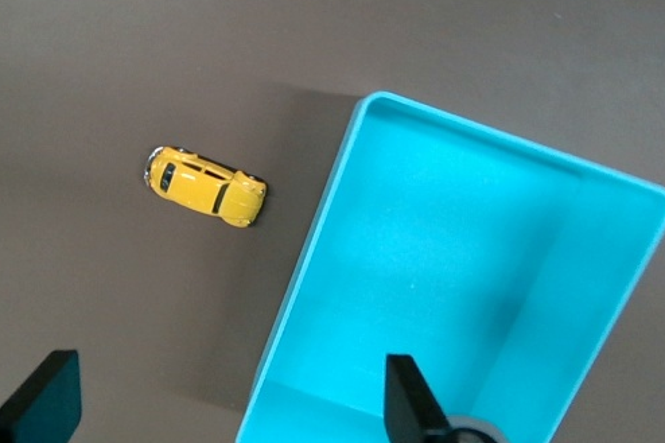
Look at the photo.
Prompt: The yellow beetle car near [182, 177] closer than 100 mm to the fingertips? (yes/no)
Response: No

